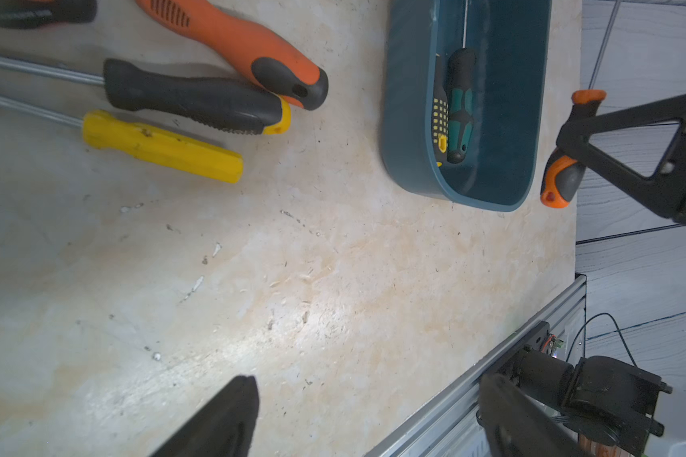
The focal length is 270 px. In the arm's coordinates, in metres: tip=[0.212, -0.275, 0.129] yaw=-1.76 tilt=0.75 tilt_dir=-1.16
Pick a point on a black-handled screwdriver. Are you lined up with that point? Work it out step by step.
Black-handled screwdriver: at (227, 104)
Going straight down, the gripper lands at: (259, 298)
Gap right in the picture ≈ -0.021 m
Gap up in the picture ≈ 0.109 m
Picture right, in the arm's axes = (cos(yaw), sin(yaw)) = (cos(-1.76), sin(-1.76)) = (-0.188, -0.982)
Picture up, in the arm's axes = (-sin(yaw), cos(yaw)) = (0.982, -0.188)
Move = gap right × picture right + gap up × picture up = -0.021 × (-0.188, -0.982) + 0.109 × (0.982, -0.188) = (0.111, 0.000) m
Goal = tip + move = (0.212, -0.275) + (0.111, 0.000) = (0.323, -0.275) m
Distance to move = √(0.111² + 0.000²) = 0.111 m
Lined up (within 0.02 m)? 0.111 ≥ 0.02, so no
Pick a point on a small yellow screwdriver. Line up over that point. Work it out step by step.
Small yellow screwdriver: at (155, 145)
Going straight down, the gripper lands at: (259, 298)
Gap right in the picture ≈ -0.052 m
Gap up in the picture ≈ 0.088 m
Picture right, in the arm's axes = (cos(yaw), sin(yaw)) = (cos(-1.76), sin(-1.76)) = (-0.188, -0.982)
Picture up, in the arm's axes = (-sin(yaw), cos(yaw)) = (0.982, -0.188)
Move = gap right × picture right + gap up × picture up = -0.052 × (-0.188, -0.982) + 0.088 × (0.982, -0.188) = (0.096, 0.035) m
Goal = tip + move = (0.212, -0.275) + (0.096, 0.035) = (0.308, -0.240) m
Distance to move = √(0.096² + 0.035²) = 0.102 m
Lined up to begin with (within 0.02 m)? 0.102 ≥ 0.02, so no
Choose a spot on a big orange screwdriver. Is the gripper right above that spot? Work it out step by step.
Big orange screwdriver: at (264, 58)
Going straight down, the gripper lands at: (259, 298)
Gap right in the picture ≈ -0.002 m
Gap up in the picture ≈ 0.135 m
Picture right, in the arm's axes = (cos(yaw), sin(yaw)) = (cos(-1.76), sin(-1.76)) = (-0.188, -0.982)
Picture up, in the arm's axes = (-sin(yaw), cos(yaw)) = (0.982, -0.188)
Move = gap right × picture right + gap up × picture up = -0.002 × (-0.188, -0.982) + 0.135 × (0.982, -0.188) = (0.133, -0.023) m
Goal = tip + move = (0.212, -0.275) + (0.133, -0.023) = (0.345, -0.298) m
Distance to move = √(0.133² + (-0.023)²) = 0.135 m
Lined up (within 0.02 m)? 0.135 ≥ 0.02, so no
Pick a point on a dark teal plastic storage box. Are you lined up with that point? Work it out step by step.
Dark teal plastic storage box: at (508, 19)
Going straight down, the gripper lands at: (259, 298)
Gap right in the picture ≈ 0.240 m
Gap up in the picture ≈ 0.235 m
Picture right, in the arm's axes = (cos(yaw), sin(yaw)) = (cos(-1.76), sin(-1.76)) = (-0.188, -0.982)
Picture up, in the arm's axes = (-sin(yaw), cos(yaw)) = (0.982, -0.188)
Move = gap right × picture right + gap up × picture up = 0.240 × (-0.188, -0.982) + 0.235 × (0.982, -0.188) = (0.186, -0.280) m
Goal = tip + move = (0.212, -0.275) + (0.186, -0.280) = (0.398, -0.555) m
Distance to move = √(0.186² + (-0.280)²) = 0.336 m
Lined up (within 0.02 m)? 0.336 ≥ 0.02, so no
